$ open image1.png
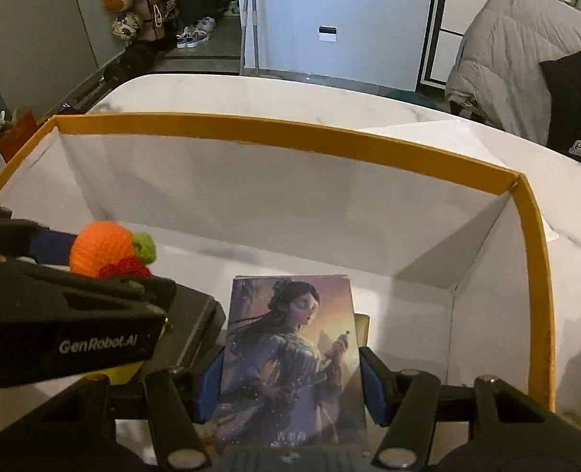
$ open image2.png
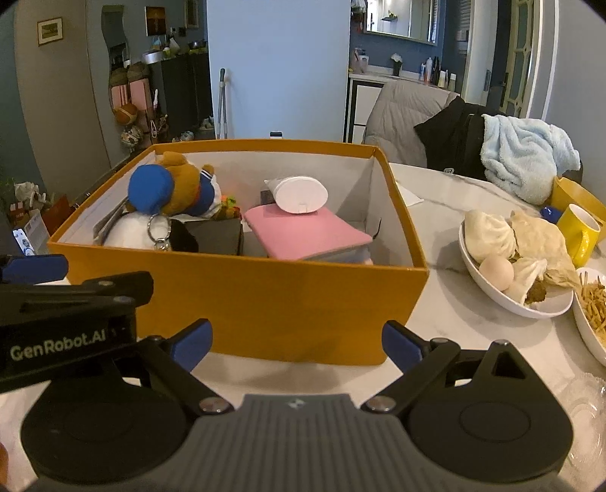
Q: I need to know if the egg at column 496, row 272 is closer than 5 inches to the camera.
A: No
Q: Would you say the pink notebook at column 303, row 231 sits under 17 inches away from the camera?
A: Yes
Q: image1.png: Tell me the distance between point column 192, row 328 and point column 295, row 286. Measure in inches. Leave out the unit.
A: 3.7
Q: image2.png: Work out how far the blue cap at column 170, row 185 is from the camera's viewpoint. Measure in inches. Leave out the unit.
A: 9.1
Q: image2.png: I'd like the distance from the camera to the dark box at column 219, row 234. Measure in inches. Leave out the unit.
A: 12.0
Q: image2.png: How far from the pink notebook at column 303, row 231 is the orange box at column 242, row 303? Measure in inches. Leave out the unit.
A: 2.7
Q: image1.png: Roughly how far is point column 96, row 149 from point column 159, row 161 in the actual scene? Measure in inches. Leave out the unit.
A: 2.2
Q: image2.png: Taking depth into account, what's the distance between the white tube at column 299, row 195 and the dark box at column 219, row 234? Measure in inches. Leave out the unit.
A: 4.8
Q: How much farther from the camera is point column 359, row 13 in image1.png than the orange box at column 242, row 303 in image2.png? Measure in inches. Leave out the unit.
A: 49.4
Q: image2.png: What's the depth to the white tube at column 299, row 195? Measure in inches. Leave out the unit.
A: 8.9
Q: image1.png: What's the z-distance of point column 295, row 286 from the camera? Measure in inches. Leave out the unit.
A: 5.7
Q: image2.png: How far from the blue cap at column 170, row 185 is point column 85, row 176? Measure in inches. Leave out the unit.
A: 94.5
